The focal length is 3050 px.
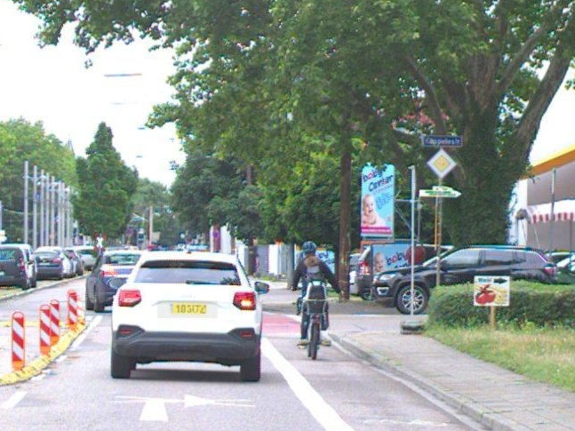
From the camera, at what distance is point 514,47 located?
7681cm

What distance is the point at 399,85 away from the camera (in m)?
73.4

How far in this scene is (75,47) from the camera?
7594cm

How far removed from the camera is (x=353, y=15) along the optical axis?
70.3 meters

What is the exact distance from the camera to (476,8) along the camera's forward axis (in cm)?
6842
